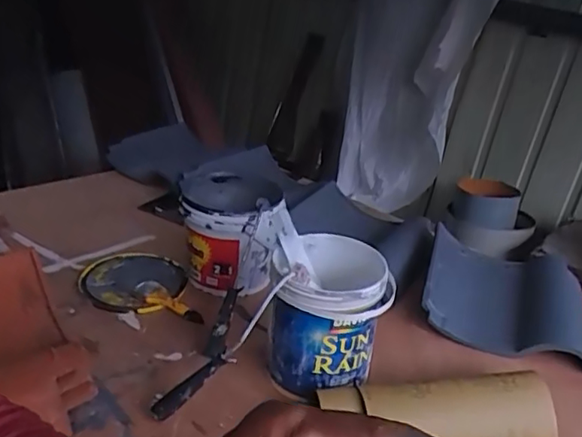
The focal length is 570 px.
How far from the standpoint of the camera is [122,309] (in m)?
0.996

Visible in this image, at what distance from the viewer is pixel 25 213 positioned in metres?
1.471

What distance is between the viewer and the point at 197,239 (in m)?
1.031

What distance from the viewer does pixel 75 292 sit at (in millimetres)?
1029

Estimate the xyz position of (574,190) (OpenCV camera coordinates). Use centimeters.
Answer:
(97.3, -9.5, 194.9)

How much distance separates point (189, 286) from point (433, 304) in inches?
18.05

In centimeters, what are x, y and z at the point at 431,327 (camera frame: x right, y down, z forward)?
(24.8, 19.3, 100.7)

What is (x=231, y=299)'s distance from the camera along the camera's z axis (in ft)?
3.176

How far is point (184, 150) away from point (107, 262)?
1.698ft

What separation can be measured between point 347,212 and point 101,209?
59.9 cm

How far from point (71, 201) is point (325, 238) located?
832 mm

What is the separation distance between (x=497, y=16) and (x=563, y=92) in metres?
0.331

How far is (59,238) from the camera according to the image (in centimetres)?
138.7

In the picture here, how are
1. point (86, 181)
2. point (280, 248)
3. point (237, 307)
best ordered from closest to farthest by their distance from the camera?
point (280, 248) → point (237, 307) → point (86, 181)

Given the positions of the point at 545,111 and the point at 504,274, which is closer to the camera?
the point at 504,274

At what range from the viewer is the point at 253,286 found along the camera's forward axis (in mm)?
1046

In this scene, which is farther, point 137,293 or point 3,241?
point 3,241

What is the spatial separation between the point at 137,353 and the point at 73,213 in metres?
0.621

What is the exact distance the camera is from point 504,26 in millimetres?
1959

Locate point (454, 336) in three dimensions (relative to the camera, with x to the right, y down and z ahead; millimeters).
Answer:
(285, 205, 990)

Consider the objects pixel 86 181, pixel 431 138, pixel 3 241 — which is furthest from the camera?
pixel 431 138

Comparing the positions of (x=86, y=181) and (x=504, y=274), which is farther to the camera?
(x=86, y=181)

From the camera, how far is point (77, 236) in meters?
1.369
